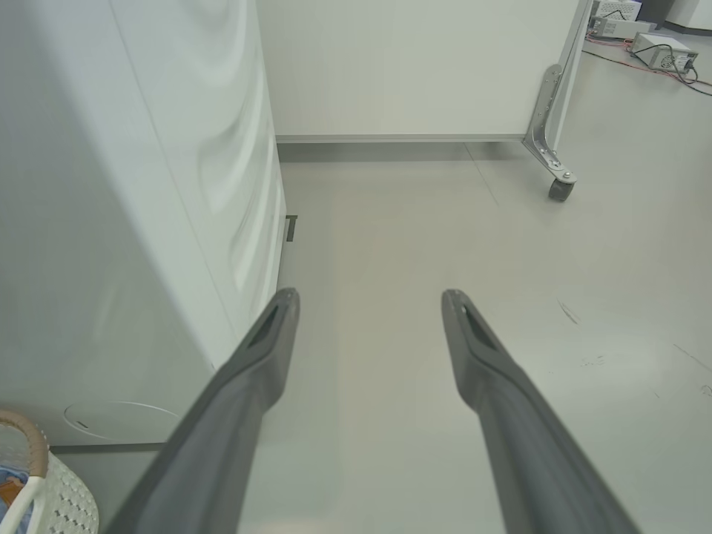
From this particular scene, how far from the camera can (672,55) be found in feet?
4.875

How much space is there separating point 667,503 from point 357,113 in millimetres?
763

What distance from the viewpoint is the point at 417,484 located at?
387 millimetres

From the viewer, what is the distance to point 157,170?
196mm

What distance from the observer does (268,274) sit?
0.509 m

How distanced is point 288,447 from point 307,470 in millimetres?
33

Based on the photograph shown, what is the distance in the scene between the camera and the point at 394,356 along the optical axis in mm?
498

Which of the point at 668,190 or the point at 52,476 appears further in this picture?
the point at 668,190

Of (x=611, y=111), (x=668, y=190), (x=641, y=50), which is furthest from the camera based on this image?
(x=641, y=50)

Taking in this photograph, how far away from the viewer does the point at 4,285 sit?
0.199 m

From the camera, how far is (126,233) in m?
0.182

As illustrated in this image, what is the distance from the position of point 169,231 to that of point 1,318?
0.408 ft

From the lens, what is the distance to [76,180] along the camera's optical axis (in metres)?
0.159

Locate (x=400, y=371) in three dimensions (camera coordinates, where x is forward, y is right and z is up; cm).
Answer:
(48.2, 5.8, -13.8)

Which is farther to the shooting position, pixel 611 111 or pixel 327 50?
pixel 611 111

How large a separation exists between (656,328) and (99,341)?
0.692 m

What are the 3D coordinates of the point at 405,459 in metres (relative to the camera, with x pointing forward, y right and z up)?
(0.405, 0.054, -0.214)

